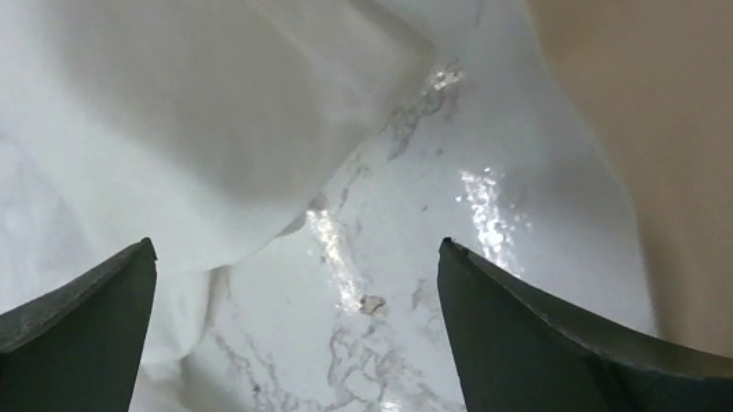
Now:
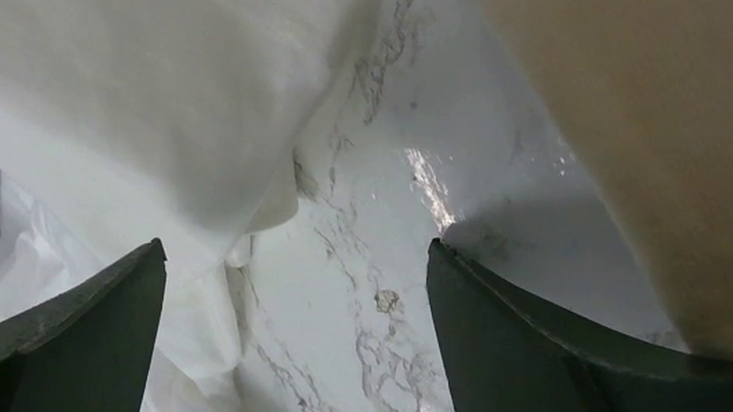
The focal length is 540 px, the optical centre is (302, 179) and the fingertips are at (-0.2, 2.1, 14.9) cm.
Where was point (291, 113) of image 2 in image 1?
[340, 144]
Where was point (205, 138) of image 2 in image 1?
[259, 154]
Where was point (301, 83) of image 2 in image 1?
[354, 121]
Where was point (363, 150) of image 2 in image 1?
[381, 179]
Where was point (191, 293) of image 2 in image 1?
[162, 286]
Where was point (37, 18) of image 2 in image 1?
[127, 26]
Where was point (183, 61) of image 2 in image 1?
[250, 85]
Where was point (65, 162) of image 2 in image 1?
[113, 159]
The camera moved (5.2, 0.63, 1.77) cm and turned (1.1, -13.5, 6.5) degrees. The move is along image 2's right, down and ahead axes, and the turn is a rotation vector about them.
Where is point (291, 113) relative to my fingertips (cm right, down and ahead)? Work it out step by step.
Same point in image 1: (340, 144)
Lens distortion: small
With the camera's turn undone = (340, 144) rotated by (-1.1, 13.5, -6.5) degrees = (468, 141)
Shift in x = 468 - 291 = 177 px
Pixels from centre = 468 - 302 = 166 px
Depth = (focal length * move right - pixels from centre * move ahead) / shift = (540 * 5.2 - 166 * 1.77) / 177 = (2808 - 293.82) / 177 = 2514.18 / 177 = 14.2 cm
Right of the camera = (x - centre x) * depth / focal length = (291 - 302) * 14.2 / 540 = -0.3 cm
Down from the camera = (y - centre y) * depth / focal length = (113 - 179) * 14.2 / 540 = -1.7 cm
From the fingertips = (right, down, depth) - fingertips = (-0.3, -1.7, 14.2) - (-0.2, 2.1, 14.9) = (-0.1, -3.8, -0.7) cm
If I closed now, would that point be between the fingertips? no
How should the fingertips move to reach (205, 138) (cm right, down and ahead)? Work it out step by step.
Same point in image 1: (259, 154)
Lens distortion: small
With the camera's turn undone = (259, 154) rotated by (-1.1, 13.5, -6.5) degrees = (385, 162)
Shift in x = 385 - 205 = 180 px
Pixels from centre = 385 - 302 = 83 px
Depth = (focal length * move right - pixels from centre * move ahead) / shift = (540 * 5.2 - 83 * 1.77) / 180 = (2808 - 146.91) / 180 = 2661.09 / 180 = 14.8 cm
Right of the camera = (x - centre x) * depth / focal length = (205 - 302) * 14.8 / 540 = -2.7 cm
Down from the camera = (y - centre y) * depth / focal length = (138 - 179) * 14.8 / 540 = -1.1 cm
From the fingertips = (right, down, depth) - fingertips = (-2.7, -1.1, 14.8) - (-0.2, 2.1, 14.9) = (-2.5, -3.2, -0.1) cm
If I closed now, would that point be between the fingertips? no
